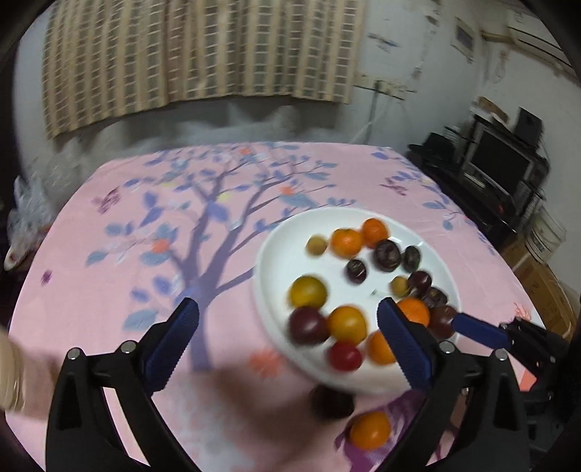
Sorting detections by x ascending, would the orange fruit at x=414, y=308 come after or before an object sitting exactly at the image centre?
after
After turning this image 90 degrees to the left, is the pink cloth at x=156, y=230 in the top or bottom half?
bottom
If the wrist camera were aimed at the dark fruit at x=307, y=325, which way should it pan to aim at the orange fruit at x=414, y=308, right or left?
right
